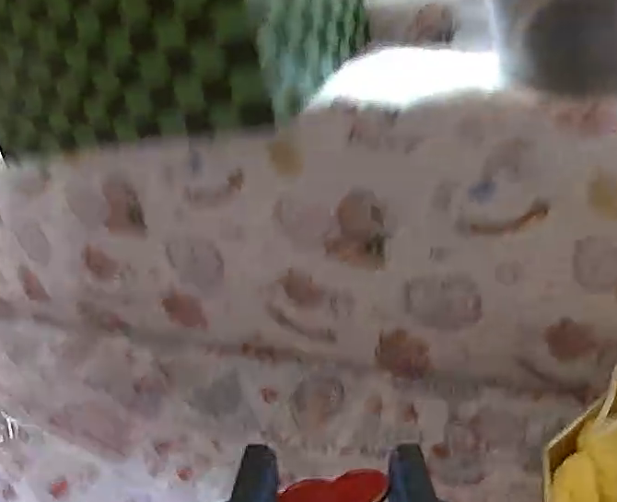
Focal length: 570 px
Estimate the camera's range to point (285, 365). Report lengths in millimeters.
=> roughly 306 mm
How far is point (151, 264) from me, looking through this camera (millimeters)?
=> roughly 313 mm
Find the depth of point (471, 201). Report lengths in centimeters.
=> roughly 21.8 cm
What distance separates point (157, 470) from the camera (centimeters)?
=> roughly 25.5 cm
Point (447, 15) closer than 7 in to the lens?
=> nope
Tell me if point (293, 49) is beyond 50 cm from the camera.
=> nope
